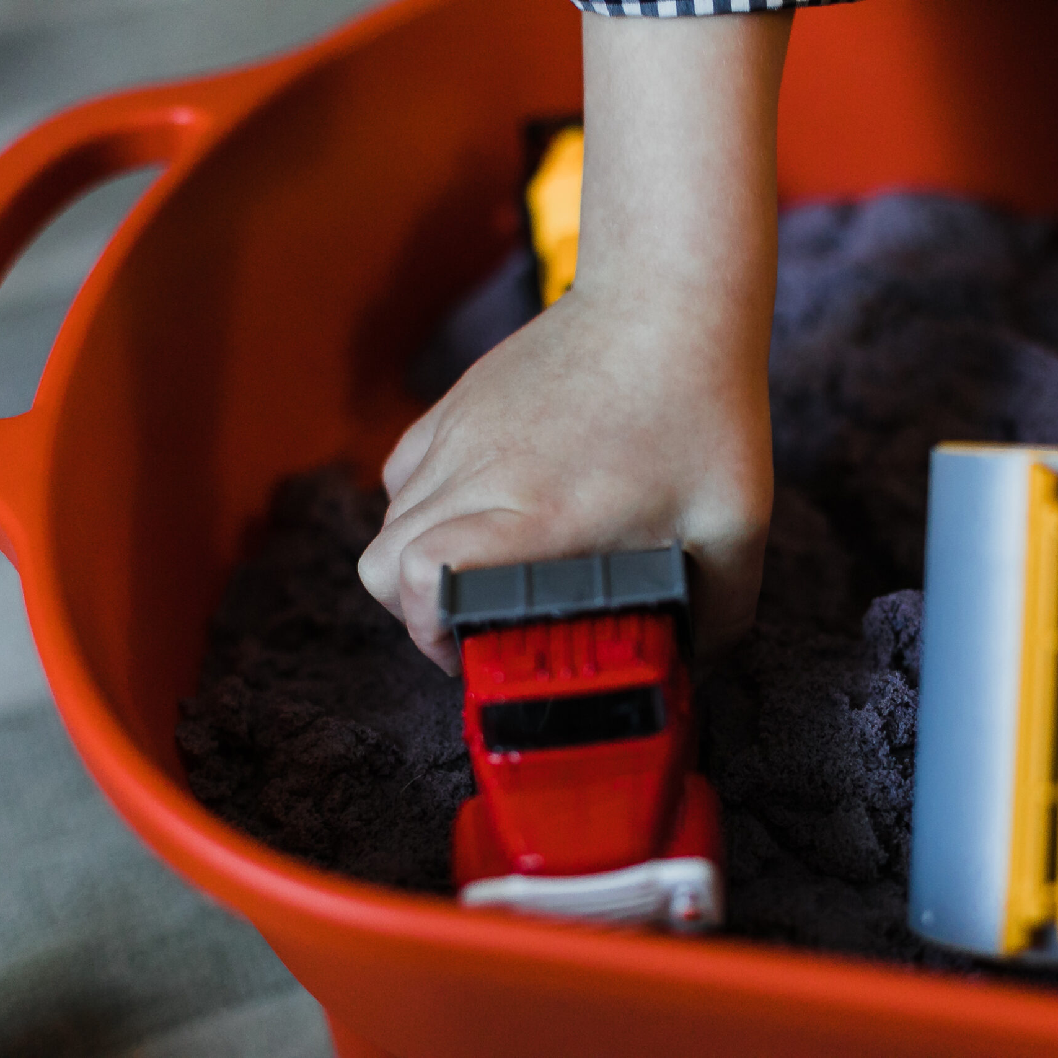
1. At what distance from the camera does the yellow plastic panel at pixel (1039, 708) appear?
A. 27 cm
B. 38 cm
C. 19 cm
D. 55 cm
A
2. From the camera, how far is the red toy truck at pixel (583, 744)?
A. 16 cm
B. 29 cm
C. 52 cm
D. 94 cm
B
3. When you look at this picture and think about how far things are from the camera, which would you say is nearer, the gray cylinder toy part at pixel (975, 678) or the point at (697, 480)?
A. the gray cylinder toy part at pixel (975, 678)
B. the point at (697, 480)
A
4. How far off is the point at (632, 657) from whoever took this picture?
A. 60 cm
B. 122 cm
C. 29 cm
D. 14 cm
C
